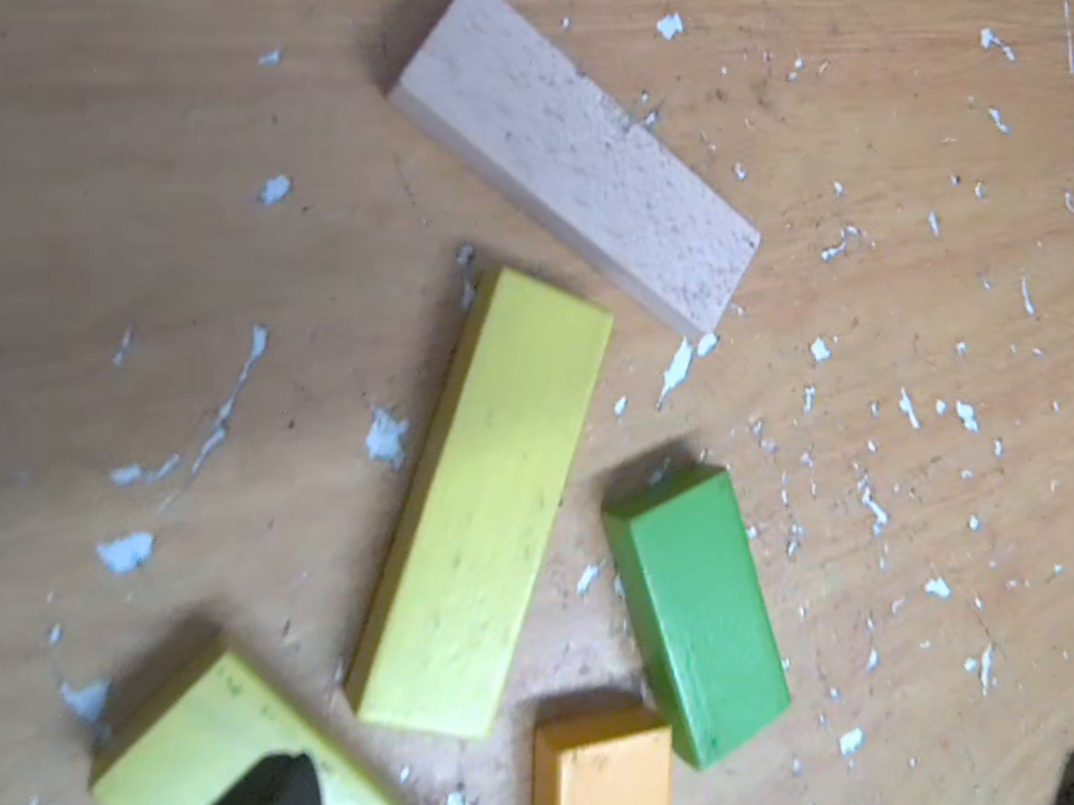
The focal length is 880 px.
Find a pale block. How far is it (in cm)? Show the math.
Pixel: (573, 151)
Opposite edges: (429, 34), (732, 293)
Size in the image = sqrt((732 - 429)**2 + (293 - 34)**2) = 399 px
Physical size ~ 8.9 cm
Depth = focal length * physical size / size in the image = 880 * 8.9 / 399 = 19.6 cm
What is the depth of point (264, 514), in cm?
17.6
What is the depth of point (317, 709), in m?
0.180
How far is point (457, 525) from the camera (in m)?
0.182
